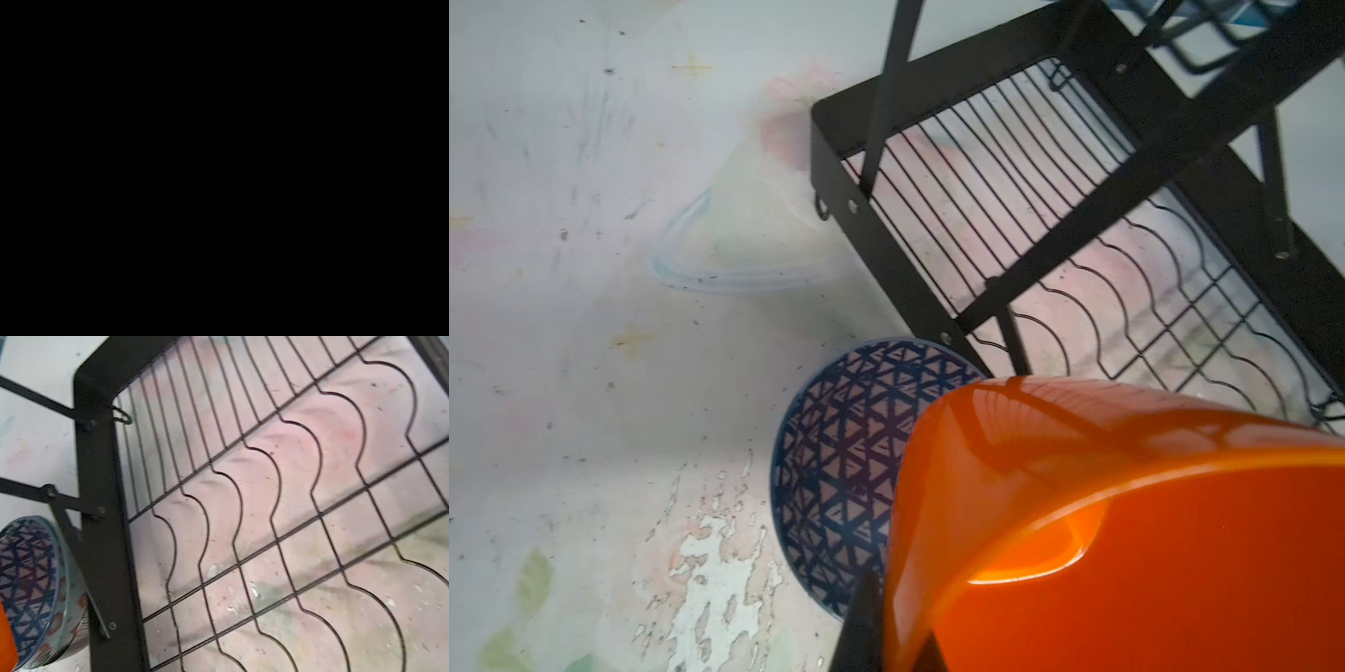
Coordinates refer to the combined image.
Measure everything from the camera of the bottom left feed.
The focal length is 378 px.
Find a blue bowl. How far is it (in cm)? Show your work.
Position in the image: (25, 575)
Edge pixels: (18, 518), (57, 657)
Span in the image = sqrt((57 - 18)^2 + (657 - 518)^2) = 144 px
Real span ≈ 11.5 cm
Depth = focal length * real span / span in the image = 378 * 11.5 / 144 = 30.2 cm
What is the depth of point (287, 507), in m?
0.28
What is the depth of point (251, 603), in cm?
27.9
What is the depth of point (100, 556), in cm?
31.3
